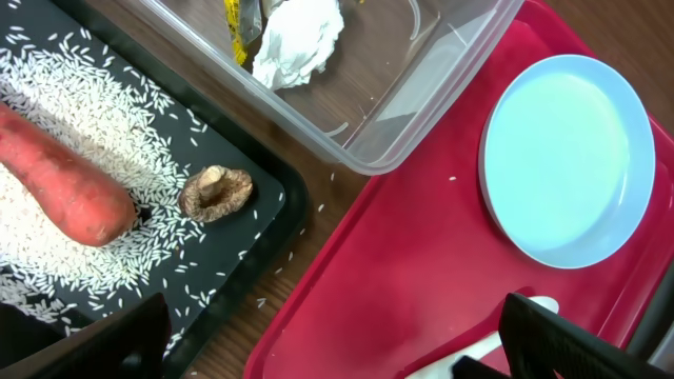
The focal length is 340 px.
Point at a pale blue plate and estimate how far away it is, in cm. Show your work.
Location: (569, 158)
Opposite edges: (523, 252), (614, 69)
Apparent size = sqrt((614 - 523)^2 + (252 - 69)^2) = 204 px
Physical size: about 18.6 cm
Distance = focal length * physical size / apparent size = 340 * 18.6 / 204 = 31.0 cm
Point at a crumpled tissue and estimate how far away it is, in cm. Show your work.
Location: (300, 37)
Opposite edges: (266, 28), (330, 56)
Apparent size = sqrt((330 - 266)^2 + (56 - 28)^2) = 70 px
Physical size: about 4.6 cm
Distance = focal length * physical size / apparent size = 340 * 4.6 / 70 = 22.3 cm
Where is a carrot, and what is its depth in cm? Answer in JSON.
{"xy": [63, 179], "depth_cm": 18.6}
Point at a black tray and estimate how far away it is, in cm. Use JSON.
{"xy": [261, 194], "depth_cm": 24.8}
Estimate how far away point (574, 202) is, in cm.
31.8
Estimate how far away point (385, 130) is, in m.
0.207
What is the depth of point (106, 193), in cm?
19.4
